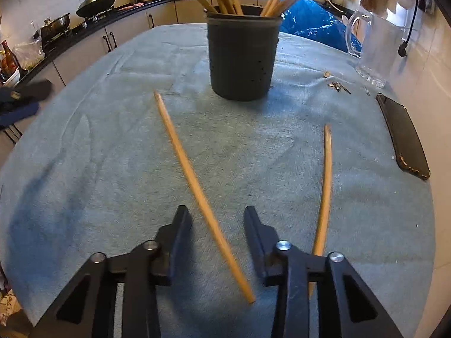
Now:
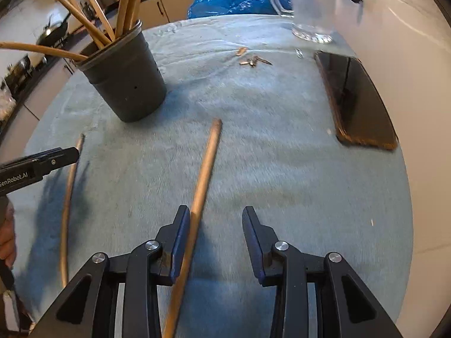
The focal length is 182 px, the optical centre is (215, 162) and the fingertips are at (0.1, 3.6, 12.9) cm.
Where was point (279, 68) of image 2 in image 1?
[356, 98]
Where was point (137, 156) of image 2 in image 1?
[246, 135]
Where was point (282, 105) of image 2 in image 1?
[364, 128]
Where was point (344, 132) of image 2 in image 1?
[403, 160]
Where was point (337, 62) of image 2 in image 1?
[392, 105]
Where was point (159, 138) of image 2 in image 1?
[274, 125]
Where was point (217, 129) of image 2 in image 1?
[330, 133]
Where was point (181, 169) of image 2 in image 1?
[300, 159]
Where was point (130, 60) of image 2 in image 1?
[260, 44]
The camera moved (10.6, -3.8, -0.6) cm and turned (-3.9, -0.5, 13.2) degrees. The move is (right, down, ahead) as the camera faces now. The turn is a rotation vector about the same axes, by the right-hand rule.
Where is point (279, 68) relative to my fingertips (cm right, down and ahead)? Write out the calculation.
In image 1: (356, 98)
Lens distortion: too large to triangulate
Estimated depth ≈ 19.8 cm
Right of the camera ≈ 8.1 cm
Down from the camera ≈ -12.0 cm
Offset = (right, down, depth) − fingertips = (8.1, -12.0, 19.8) − (0.1, 3.6, 12.9) = (8.0, -15.6, 6.9) cm
If I closed now, would that point be between the fingertips? no
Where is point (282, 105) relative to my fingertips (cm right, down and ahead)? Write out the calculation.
In image 1: (364, 128)
Lens distortion: too large to triangulate
Estimated depth ≈ 16.8 cm
Right of the camera ≈ 6.8 cm
Down from the camera ≈ -5.8 cm
Offset = (right, down, depth) − fingertips = (6.8, -5.8, 16.8) − (0.1, 3.6, 12.9) = (6.7, -9.4, 3.9) cm
If I closed now, would that point be between the fingertips? no
